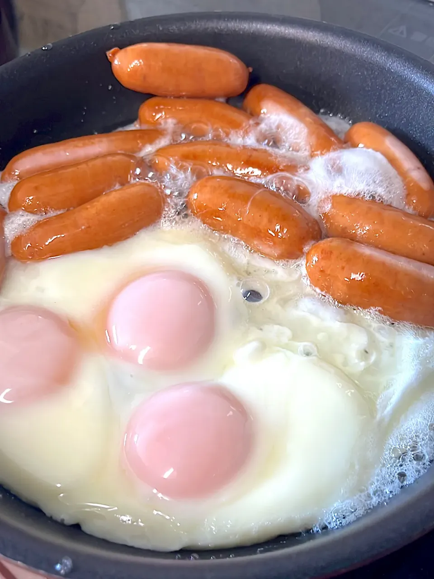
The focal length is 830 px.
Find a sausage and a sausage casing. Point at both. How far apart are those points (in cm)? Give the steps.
Sausage: pixel (92, 224), depth ≈ 31.1 cm
Sausage casing: pixel (179, 70), depth ≈ 34.9 cm
Offset in the image plane ≈ 7.4 cm
Depth offset = 34.9 − 31.1 = 3.8 cm
Straight-line distance = √(offset in the image plane² + depth offset²) = √(7.4² + 3.8²) = 8.3 cm
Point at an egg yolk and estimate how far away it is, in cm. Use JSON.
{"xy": [188, 440], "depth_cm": 26.7}
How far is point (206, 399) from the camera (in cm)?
27.3
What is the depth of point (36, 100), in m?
0.35
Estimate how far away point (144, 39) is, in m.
0.36
